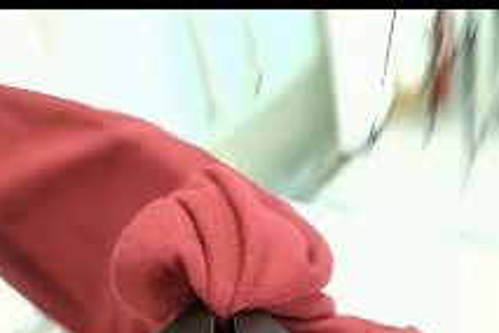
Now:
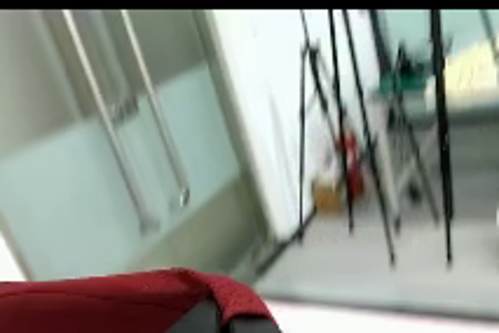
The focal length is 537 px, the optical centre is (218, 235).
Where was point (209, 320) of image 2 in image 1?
on the gripper
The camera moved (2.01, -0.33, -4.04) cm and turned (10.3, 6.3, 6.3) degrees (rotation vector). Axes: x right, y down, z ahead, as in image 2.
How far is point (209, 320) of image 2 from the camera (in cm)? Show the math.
In image 1: it moves with the camera, so can't triangulate
Depth by eye ≈ 14.2 cm
